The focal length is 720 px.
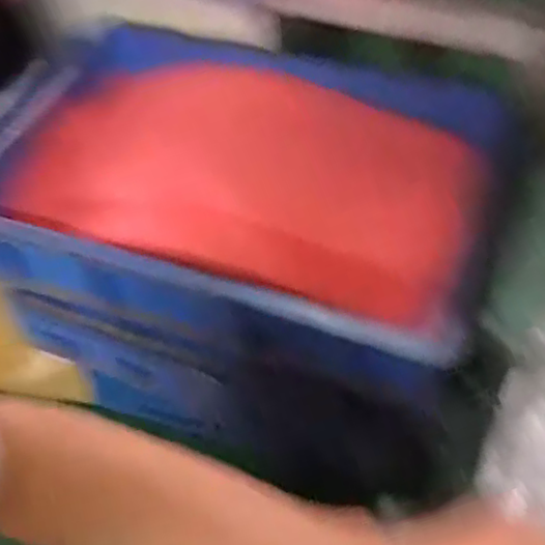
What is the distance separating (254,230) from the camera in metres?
0.898

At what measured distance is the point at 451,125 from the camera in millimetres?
902

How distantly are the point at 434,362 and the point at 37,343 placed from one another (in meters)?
0.596

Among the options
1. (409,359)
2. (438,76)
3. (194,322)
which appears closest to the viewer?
(409,359)

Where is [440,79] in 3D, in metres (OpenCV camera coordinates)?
(0.206, -0.236, 0.879)

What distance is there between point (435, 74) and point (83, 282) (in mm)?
487

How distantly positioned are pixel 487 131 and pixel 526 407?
508 mm

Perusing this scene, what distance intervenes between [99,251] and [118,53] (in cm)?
41.9

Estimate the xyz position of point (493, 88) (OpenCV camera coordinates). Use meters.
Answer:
(0.262, -0.217, 0.851)

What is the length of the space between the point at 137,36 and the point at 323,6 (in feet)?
0.952

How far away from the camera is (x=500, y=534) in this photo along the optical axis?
346 millimetres

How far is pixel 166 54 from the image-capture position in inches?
40.32

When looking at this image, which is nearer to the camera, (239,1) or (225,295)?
(225,295)

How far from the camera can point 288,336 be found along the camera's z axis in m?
0.742

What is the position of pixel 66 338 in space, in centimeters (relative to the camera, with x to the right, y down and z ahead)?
(-28.7, 9.2, 100.3)

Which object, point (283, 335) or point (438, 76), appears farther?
point (438, 76)

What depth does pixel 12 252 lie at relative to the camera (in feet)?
2.625

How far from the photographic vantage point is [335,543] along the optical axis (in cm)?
35.6

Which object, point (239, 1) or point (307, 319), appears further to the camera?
point (239, 1)

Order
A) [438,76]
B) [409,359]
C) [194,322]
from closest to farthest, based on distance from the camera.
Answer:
[409,359] < [194,322] < [438,76]

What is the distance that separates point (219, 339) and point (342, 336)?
0.164 meters

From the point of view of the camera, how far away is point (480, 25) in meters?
0.881

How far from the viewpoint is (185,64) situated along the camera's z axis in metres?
1.025
